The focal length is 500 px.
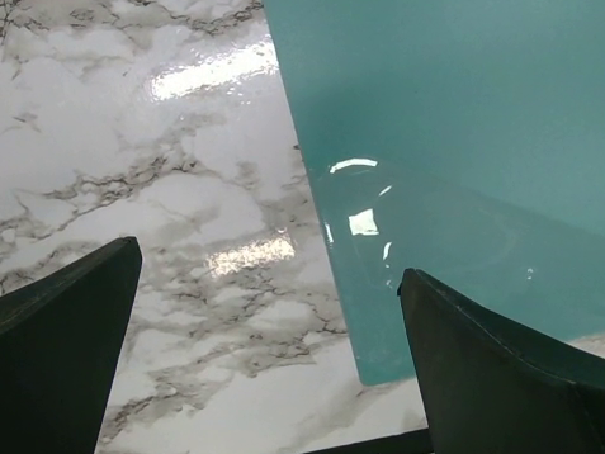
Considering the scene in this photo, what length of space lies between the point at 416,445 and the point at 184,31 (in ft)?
1.07

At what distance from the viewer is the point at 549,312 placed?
0.34 m

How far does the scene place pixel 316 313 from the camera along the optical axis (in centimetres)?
34.0

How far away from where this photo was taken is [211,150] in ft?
1.01

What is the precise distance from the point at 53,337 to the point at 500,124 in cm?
28.5

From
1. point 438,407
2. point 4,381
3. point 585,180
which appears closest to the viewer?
point 4,381

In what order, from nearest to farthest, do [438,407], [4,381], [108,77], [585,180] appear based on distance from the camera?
[4,381]
[438,407]
[108,77]
[585,180]

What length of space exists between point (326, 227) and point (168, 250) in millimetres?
105

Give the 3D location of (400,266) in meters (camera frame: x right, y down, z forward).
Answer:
(0.064, 0.026, 0.333)

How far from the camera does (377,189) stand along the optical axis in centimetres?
31.8

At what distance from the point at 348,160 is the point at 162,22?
0.457 ft

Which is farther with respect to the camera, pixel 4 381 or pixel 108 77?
pixel 108 77

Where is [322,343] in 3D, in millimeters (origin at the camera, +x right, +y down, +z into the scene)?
(14, 80, 347)

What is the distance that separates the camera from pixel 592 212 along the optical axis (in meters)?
0.33

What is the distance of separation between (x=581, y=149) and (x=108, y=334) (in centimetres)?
30.3

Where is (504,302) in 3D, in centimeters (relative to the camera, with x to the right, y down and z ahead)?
(13.6, 5.1, 34.2)

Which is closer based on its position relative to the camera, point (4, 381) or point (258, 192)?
point (4, 381)

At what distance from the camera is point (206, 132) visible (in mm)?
305

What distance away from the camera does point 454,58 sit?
298 mm

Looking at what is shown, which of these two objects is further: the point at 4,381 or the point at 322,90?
the point at 322,90

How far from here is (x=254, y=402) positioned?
35.8 centimetres

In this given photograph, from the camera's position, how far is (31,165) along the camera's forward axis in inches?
12.08

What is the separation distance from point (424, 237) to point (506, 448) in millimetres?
253
